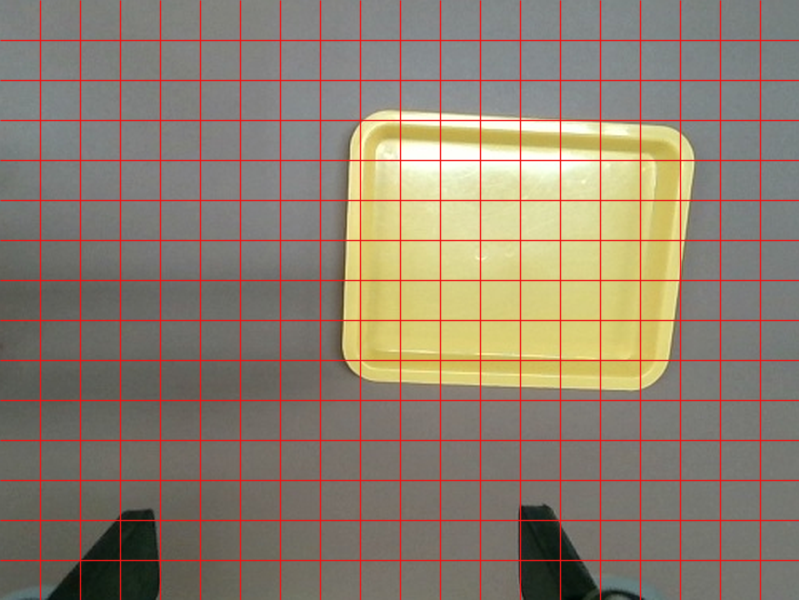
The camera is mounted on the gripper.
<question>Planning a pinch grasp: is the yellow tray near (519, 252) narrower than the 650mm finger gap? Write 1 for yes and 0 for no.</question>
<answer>1</answer>
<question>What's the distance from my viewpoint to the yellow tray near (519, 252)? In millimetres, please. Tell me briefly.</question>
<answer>The distance from the camera to the yellow tray near (519, 252) is 627mm.</answer>
